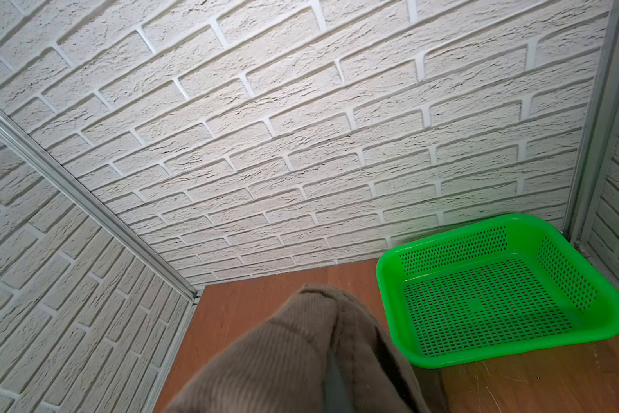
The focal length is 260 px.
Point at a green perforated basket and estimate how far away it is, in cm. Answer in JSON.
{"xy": [491, 289], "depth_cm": 60.2}
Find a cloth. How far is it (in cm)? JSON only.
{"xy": [251, 398], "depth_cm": 6.4}
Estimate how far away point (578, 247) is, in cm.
62.8
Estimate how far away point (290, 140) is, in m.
0.589
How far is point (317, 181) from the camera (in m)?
0.659
